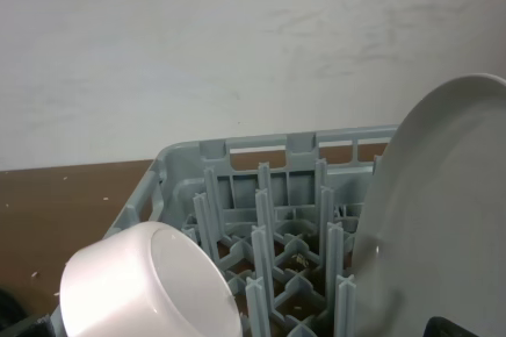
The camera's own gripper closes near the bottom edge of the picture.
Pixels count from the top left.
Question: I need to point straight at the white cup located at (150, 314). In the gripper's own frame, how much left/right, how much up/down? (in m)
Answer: left by 0.042 m, down by 0.061 m

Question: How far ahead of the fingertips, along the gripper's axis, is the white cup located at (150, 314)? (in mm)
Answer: approx. 75 mm

